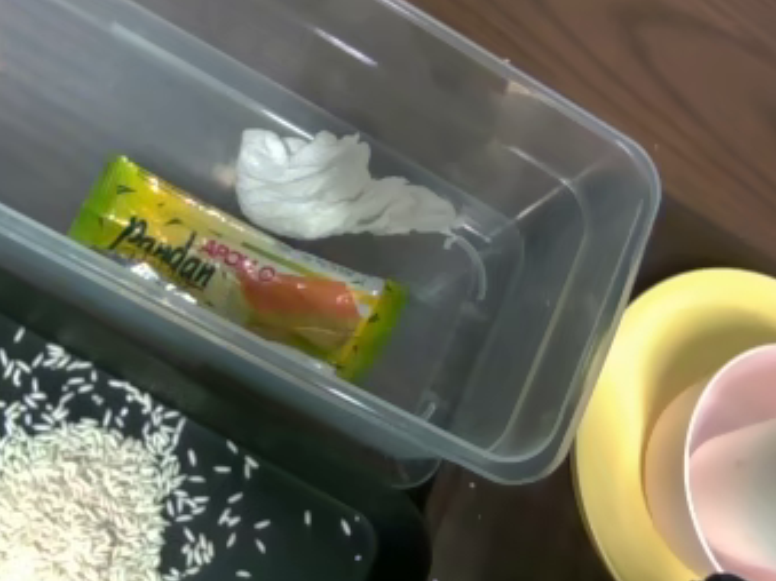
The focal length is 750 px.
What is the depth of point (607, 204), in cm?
27.5
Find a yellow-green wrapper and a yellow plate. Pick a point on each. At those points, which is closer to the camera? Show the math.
Yellow-green wrapper: pixel (319, 307), depth: about 31.0 cm
Yellow plate: pixel (710, 312), depth: about 36.7 cm
Comparison: 31.0 < 36.7
Answer: yellow-green wrapper
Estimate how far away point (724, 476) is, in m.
0.309
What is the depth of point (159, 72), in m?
0.333
